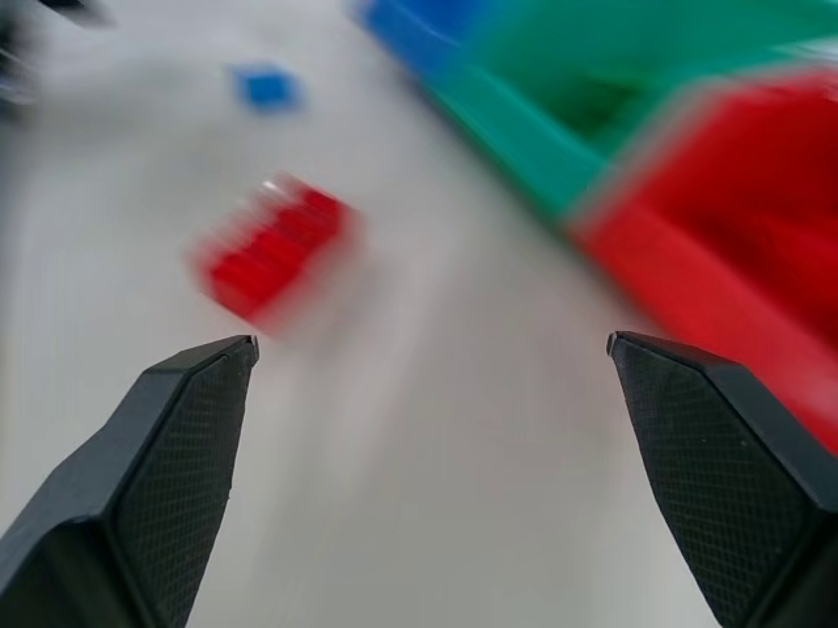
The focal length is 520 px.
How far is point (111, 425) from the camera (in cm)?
6.5
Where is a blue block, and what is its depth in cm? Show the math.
Pixel: (266, 85)
Endpoints: (238, 91), (298, 82)
Span in pixels = sqrt((298 - 238)^2 + (91 - 82)^2) = 61 px
Real span ≈ 3.5 cm
Depth = focal length * real span / span in pixels = 520 * 3.5 / 61 = 29.8 cm
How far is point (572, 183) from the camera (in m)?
0.207
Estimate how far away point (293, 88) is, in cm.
31.1
